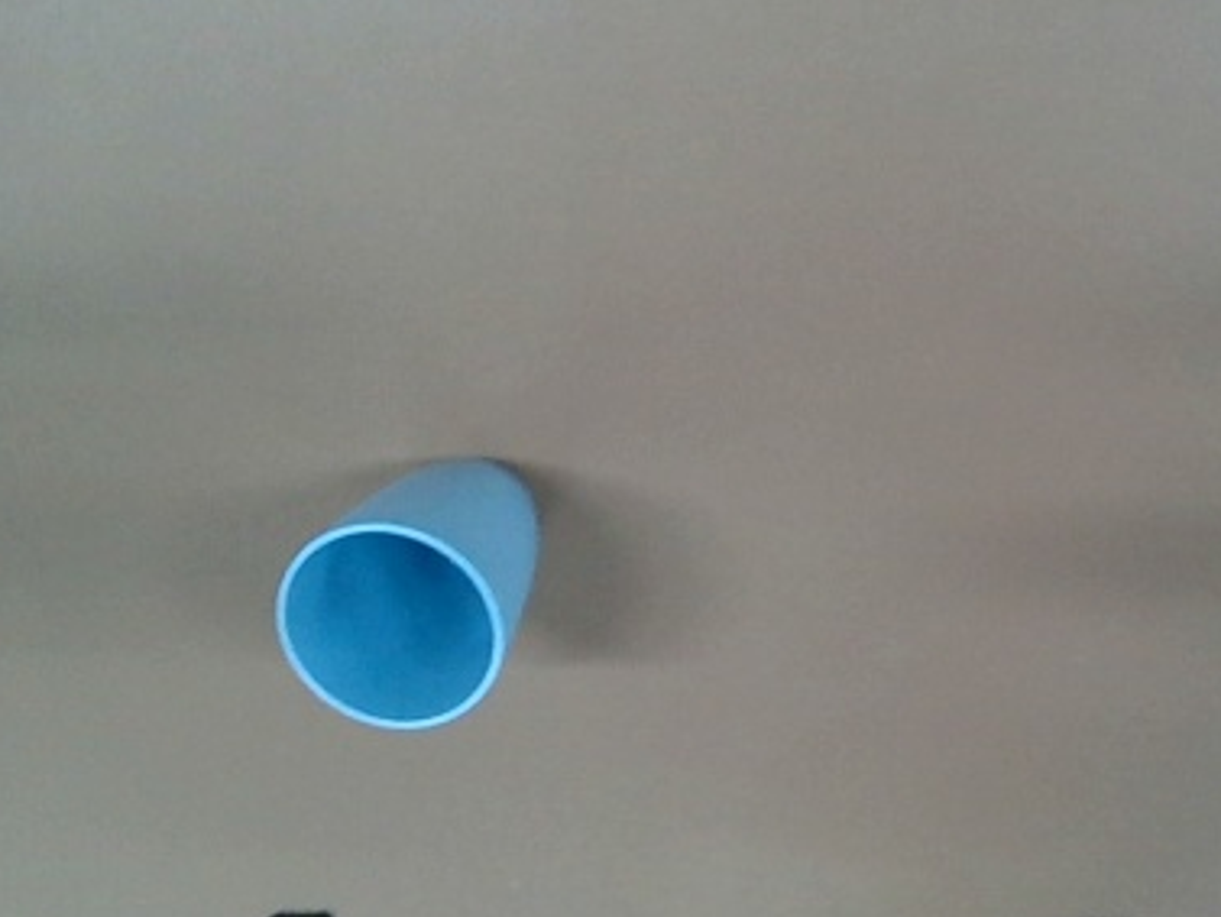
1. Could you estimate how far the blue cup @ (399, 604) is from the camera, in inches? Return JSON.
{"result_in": 19.4}
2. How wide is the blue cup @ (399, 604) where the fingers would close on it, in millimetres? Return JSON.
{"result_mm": 106}
